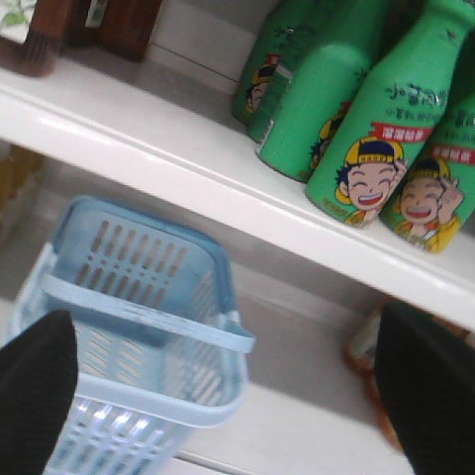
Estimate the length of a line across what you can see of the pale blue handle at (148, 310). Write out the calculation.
True size: about 16.7 cm
Edge pixels: (41, 279), (254, 341)
Size in the image = sqrt((254 - 41)^2 + (341 - 279)^2) = 222 px
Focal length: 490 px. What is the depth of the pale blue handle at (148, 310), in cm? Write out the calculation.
Depth = focal length * true size / size in the image = 490 * 16.7 / 222 = 36.9 cm
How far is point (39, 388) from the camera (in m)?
0.097
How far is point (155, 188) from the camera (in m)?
0.365
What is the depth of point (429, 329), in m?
0.103
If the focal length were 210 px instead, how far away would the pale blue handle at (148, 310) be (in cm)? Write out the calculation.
Depth = focal length * true size / size in the image = 210 * 16.7 / 222 = 15.8 cm
